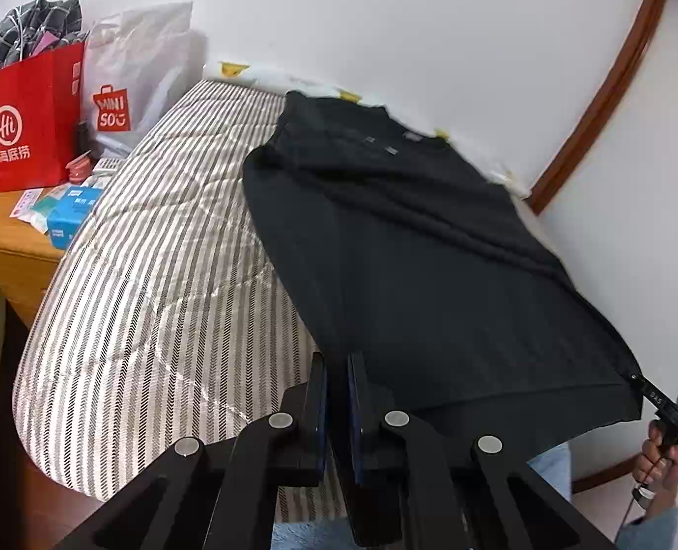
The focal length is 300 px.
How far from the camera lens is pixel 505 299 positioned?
1.030 feet

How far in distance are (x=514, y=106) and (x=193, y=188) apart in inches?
31.60

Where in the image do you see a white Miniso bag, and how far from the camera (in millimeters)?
(138, 80), 364 millimeters

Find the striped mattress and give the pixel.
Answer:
(153, 276)

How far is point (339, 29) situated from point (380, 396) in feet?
2.171

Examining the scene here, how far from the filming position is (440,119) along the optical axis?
651 millimetres

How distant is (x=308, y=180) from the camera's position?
303 millimetres

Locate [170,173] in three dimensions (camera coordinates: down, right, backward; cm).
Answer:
(-10.5, -17.0, -26.2)

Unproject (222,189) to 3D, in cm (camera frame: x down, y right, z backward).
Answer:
(-8.6, -11.5, -27.7)

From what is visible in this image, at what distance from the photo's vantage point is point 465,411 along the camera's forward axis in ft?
0.651

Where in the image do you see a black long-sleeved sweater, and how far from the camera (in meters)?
(417, 256), 0.300 meters

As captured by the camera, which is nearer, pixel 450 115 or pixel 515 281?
pixel 515 281

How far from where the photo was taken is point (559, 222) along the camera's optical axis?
78.4 centimetres

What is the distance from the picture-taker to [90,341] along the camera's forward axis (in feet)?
0.453

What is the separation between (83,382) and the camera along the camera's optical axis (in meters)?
0.121

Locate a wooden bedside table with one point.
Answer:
[11,242]

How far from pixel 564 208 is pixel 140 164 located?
1077 mm

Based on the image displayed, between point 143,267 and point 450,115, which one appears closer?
point 143,267

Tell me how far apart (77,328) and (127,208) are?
0.396 ft

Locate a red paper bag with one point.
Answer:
(29, 119)

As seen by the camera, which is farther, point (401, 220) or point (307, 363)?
point (401, 220)

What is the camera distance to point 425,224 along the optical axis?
0.333 m
